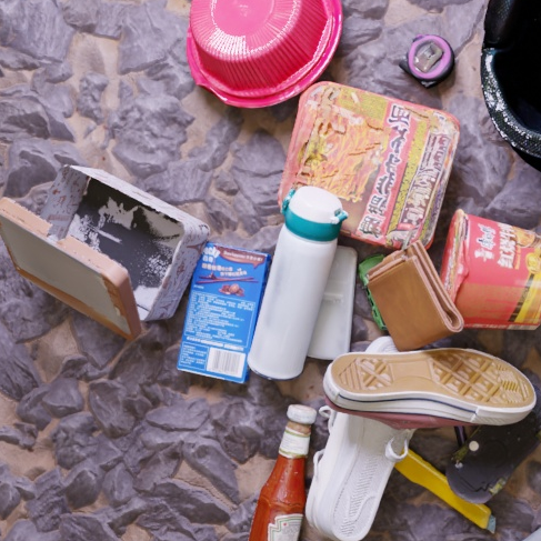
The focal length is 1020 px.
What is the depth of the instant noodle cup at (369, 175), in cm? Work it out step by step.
Edges: (288, 146), (447, 187)
Real size across the line of sight ≈ 18.7 cm
Size in the image = √((447 - 288)² + (187 - 146)²) = 164 px
Distance from the camera = focal length × real size / size in the image = 1020 × 18.7 / 164 = 116.3 cm
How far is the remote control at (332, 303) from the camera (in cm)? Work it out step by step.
Edges: (352, 247), (322, 360)
Real size across the line of sight ≈ 13.8 cm
Size in the image = √((352 - 322)² + (360 - 247)²) = 117 px
Distance from the camera = focal length × real size / size in the image = 1020 × 13.8 / 117 = 120.3 cm
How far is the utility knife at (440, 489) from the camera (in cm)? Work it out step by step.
Edges: (401, 459), (495, 528)
Real size across the line of sight ≈ 13.8 cm
Size in the image = √((495 - 401)² + (528 - 459)²) = 117 px
Distance from the camera = focal length × real size / size in the image = 1020 × 13.8 / 117 = 120.3 cm
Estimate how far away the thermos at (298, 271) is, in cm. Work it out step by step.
Edges: (320, 187), (265, 378)
Real size across the line of sight ≈ 22.3 cm
Size in the image = √((320 - 265)² + (378 - 187)²) = 199 px
Distance from the camera = focal length × real size / size in the image = 1020 × 22.3 / 199 = 114.3 cm
